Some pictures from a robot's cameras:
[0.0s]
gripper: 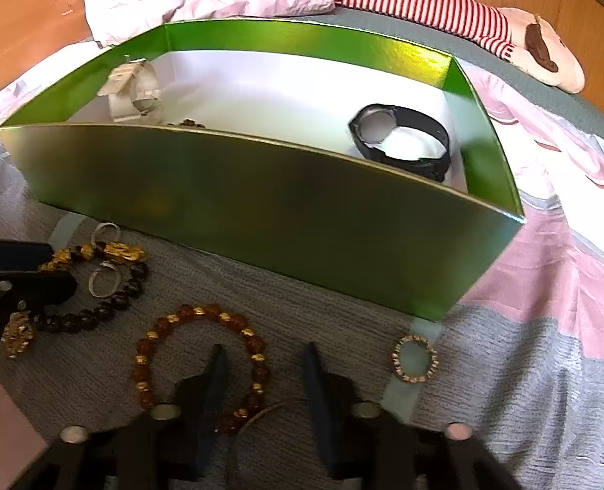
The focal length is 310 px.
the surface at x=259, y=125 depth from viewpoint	22.7cm
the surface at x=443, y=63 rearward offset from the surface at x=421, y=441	14.1cm
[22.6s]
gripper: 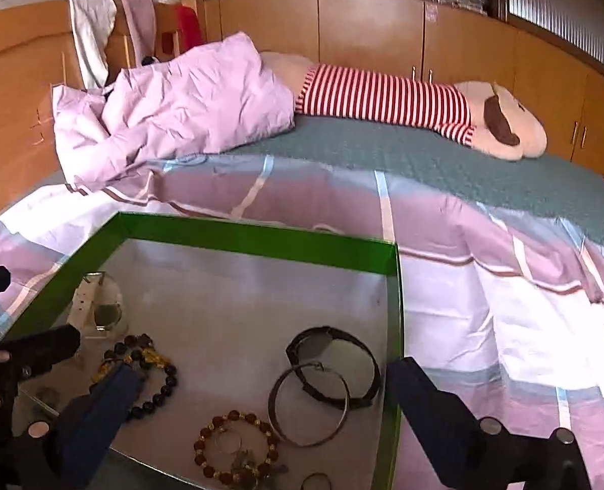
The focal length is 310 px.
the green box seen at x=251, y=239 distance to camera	27.1cm
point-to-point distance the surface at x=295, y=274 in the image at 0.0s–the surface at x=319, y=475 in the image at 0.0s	8.7cm
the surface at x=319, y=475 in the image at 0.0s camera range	9.3cm
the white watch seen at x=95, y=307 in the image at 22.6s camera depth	20.9cm
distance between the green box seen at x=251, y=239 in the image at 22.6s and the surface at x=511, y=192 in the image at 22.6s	57.4cm
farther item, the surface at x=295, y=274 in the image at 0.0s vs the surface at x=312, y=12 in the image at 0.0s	The surface at x=312, y=12 in the image at 0.0s
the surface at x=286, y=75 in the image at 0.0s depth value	25.8cm
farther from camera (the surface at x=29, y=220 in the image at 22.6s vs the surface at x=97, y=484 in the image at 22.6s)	The surface at x=29, y=220 in the image at 22.6s
